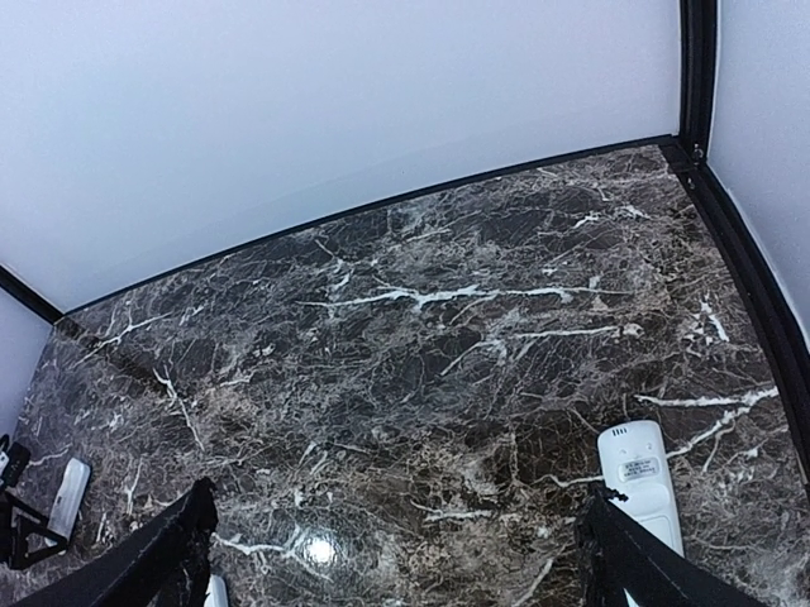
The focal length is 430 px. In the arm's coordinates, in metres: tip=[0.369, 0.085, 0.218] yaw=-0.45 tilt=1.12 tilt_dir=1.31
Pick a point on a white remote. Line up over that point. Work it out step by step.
White remote: pixel (630, 448)
Where the gripper would land: (508, 556)
Offset right in the picture ≈ 0.091 m
Offset up in the picture ≈ 0.056 m
Picture right, in the arm's axes = (cos(yaw), sin(yaw)) = (cos(-0.45), sin(-0.45)) = (0.900, -0.435)
Picture up, in the arm's axes = (-sin(yaw), cos(yaw)) = (0.435, 0.900)
Move = offset right · picture right + offset up · picture up = 0.091 · (0.900, -0.435) + 0.056 · (0.435, 0.900) = (0.106, 0.011) m
New position = tip + move = (0.369, 0.085) + (0.106, 0.011) = (0.475, 0.096) m
Length of the move = √(0.106² + 0.011²) = 0.107 m
Lined up to begin with (within 0.02 m)? 0.107 ≥ 0.02, so no
